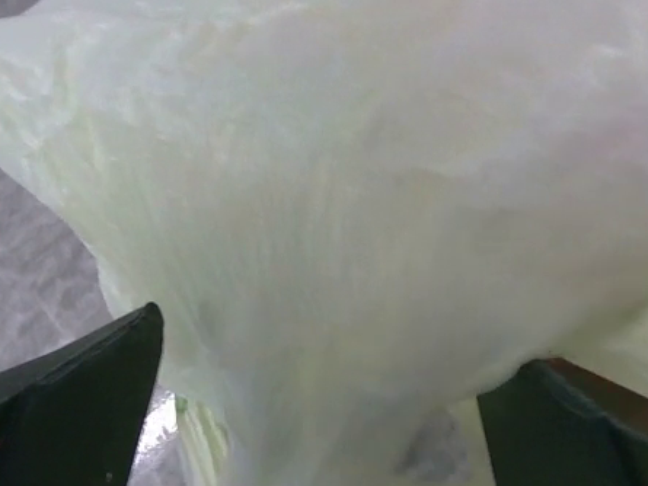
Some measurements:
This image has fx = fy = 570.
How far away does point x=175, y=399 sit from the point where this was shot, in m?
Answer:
0.259 metres
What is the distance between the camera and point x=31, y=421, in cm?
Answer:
8.8 centimetres
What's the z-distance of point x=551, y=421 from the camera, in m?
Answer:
0.093 metres
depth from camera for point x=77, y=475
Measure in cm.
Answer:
10.4 centimetres
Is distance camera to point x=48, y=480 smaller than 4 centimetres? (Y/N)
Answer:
N
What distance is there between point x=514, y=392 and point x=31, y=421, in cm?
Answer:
8.8 centimetres
